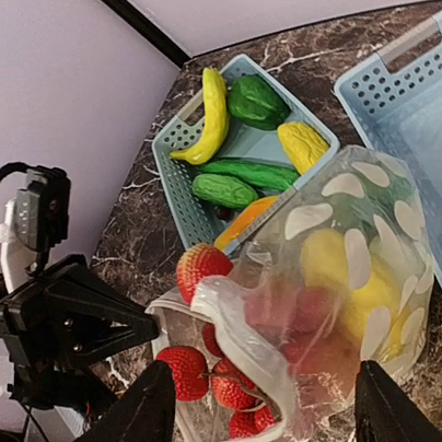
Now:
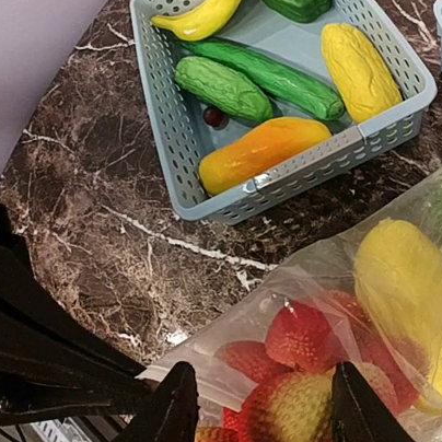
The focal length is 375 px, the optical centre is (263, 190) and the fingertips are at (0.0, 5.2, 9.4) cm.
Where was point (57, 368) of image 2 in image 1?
[106, 308]
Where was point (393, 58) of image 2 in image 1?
[322, 134]
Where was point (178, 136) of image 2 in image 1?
[197, 228]
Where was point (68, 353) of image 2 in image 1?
[111, 302]
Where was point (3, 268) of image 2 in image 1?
[80, 271]
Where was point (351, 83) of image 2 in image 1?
[299, 161]
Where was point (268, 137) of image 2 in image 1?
[251, 212]
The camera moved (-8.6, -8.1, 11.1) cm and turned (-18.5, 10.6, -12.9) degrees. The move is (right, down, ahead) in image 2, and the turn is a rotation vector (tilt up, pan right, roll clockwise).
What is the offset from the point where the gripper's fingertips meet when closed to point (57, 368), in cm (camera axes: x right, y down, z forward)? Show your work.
Match in image 1: (106, 308)
Lens distortion: too large to triangulate
Estimated depth ≈ 9.8 cm
Right of the camera ≈ -6.5 cm
Down from the camera ≈ 5.7 cm
From the fingertips = (right, down, depth) − fingertips = (-6.5, 5.7, 9.8) − (0.0, 5.2, 9.4) = (-6.5, 0.5, 0.4) cm
Between the fingers? no
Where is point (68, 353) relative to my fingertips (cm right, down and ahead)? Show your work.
Match in image 1: (111, 302)
Lens distortion: too large to triangulate
Estimated depth ≈ 10.2 cm
Right of the camera ≈ -6.3 cm
Down from the camera ≈ 5.3 cm
From the fingertips = (right, down, depth) − fingertips = (-6.3, 5.3, 10.2) − (0.0, 5.2, 9.4) = (-6.3, 0.1, 0.8) cm
Between the fingers? no
